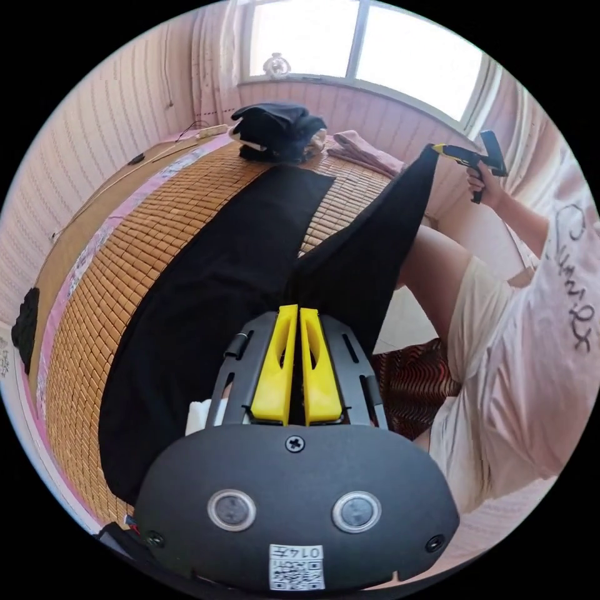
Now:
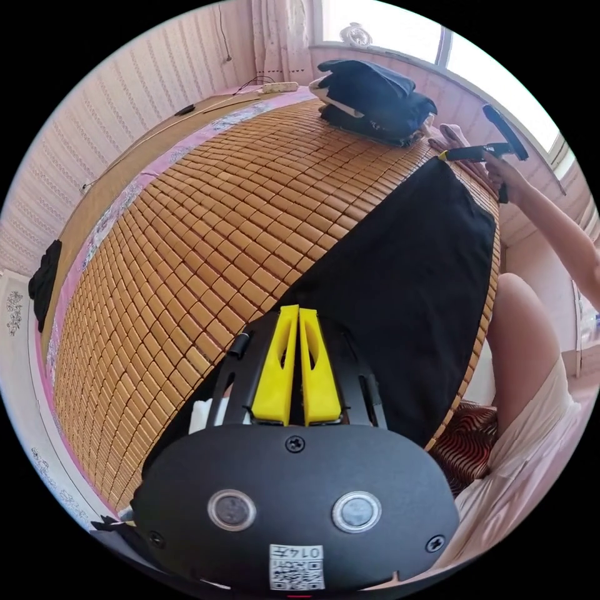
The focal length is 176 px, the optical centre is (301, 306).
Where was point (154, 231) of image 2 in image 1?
[129, 255]
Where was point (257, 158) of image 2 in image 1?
[195, 195]
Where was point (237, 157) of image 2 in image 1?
[182, 196]
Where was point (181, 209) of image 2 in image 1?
[147, 237]
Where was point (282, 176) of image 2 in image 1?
[212, 204]
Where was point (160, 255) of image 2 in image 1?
[136, 268]
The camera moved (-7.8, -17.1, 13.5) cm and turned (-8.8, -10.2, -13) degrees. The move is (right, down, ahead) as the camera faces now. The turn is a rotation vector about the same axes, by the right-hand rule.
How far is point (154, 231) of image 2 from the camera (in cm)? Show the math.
In image 1: (129, 255)
Lens distortion: too large to triangulate
Estimated depth ≈ 31.9 cm
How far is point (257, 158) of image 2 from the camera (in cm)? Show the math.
In image 1: (195, 195)
Lens distortion: too large to triangulate
Estimated depth ≈ 36.3 cm
